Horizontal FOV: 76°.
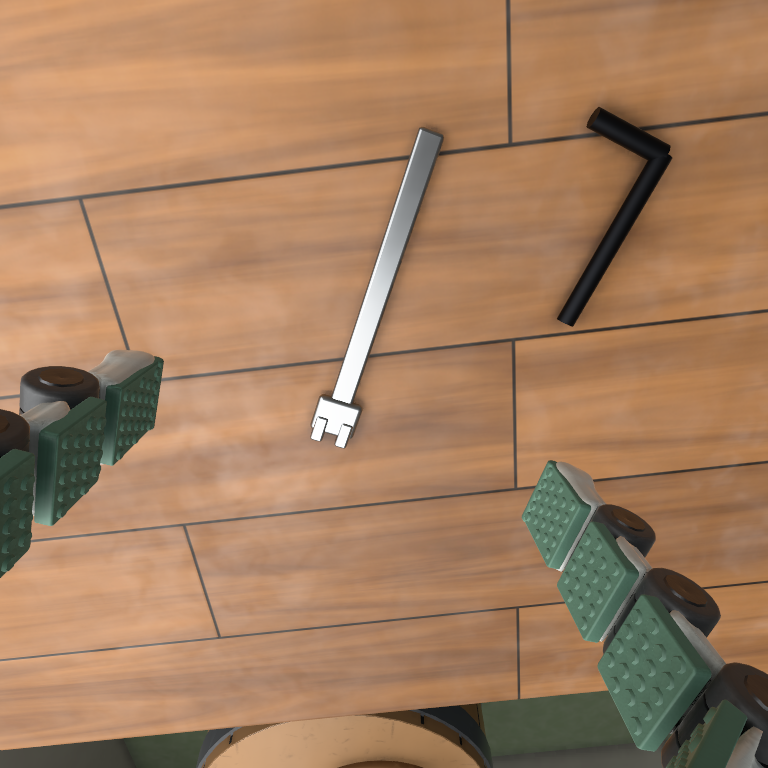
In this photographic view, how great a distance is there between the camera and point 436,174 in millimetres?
295

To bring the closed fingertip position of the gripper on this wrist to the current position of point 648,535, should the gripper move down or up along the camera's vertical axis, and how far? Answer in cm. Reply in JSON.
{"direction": "down", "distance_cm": 2.0}

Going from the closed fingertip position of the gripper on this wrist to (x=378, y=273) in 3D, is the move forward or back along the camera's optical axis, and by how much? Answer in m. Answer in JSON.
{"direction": "forward", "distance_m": 0.162}

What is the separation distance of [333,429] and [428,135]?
0.20 meters

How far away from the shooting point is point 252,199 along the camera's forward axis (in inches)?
11.71

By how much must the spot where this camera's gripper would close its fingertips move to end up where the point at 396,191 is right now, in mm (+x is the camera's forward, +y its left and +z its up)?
(149, -16, 134)

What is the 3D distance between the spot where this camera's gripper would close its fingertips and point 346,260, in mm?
190

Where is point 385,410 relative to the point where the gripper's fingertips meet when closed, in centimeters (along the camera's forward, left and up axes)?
(20.2, -0.9, -0.1)

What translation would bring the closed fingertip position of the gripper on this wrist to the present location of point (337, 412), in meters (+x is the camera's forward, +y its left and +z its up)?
(0.194, 0.024, -0.002)

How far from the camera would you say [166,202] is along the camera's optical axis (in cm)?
29.7

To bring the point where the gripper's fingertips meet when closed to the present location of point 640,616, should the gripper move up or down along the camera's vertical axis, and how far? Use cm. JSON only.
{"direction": "down", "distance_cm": 3.0}

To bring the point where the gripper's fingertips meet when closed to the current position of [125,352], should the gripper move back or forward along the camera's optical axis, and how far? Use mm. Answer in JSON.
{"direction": "back", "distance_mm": 18}

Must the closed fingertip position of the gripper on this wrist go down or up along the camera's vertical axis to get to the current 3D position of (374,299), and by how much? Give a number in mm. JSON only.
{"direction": "up", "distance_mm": 72}

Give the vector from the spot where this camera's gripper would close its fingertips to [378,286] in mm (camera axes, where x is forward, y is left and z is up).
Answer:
(165, -5, 80)

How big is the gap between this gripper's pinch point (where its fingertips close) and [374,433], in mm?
210

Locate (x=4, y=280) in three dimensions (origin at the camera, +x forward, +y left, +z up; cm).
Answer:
(31.2, 24.1, 6.6)

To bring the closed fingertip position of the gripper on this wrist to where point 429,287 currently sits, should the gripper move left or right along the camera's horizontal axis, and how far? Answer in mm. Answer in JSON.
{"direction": "right", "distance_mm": 38}

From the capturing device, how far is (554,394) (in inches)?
13.74
